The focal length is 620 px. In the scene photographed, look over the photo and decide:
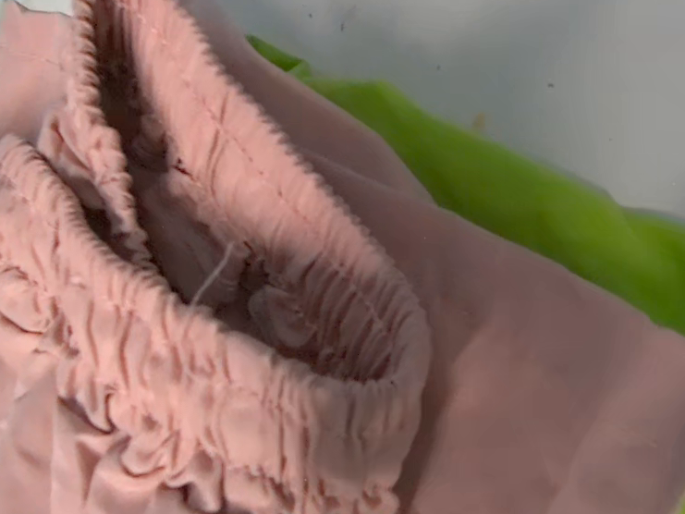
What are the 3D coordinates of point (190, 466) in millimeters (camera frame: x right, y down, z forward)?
(-31, 42, 134)

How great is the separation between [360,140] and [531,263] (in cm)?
5.6

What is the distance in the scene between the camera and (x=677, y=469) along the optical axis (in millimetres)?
104

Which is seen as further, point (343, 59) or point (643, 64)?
point (343, 59)

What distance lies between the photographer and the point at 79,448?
15.0 centimetres

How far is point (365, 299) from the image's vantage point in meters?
0.13

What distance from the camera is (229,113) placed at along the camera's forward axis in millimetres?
147

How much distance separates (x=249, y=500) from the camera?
131 millimetres

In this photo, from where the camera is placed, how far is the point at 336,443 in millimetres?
120

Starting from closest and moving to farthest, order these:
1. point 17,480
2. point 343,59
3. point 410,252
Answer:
point 410,252
point 17,480
point 343,59

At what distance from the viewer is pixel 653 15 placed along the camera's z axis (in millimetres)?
174

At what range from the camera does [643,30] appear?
175 millimetres

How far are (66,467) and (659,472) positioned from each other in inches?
5.08

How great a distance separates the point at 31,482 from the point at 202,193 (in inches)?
3.07

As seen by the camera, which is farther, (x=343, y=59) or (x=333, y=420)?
(x=343, y=59)

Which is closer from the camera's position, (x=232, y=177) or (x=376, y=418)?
(x=376, y=418)

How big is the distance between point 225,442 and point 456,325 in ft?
0.17

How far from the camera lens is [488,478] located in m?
0.12

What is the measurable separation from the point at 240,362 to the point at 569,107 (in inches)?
4.90

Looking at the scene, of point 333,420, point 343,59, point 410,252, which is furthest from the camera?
point 343,59

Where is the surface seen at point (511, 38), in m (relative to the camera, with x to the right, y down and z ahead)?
(0.056, -0.065, 0.199)

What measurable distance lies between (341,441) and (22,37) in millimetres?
205

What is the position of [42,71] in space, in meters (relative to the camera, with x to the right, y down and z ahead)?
(-0.106, -0.061, 0.240)
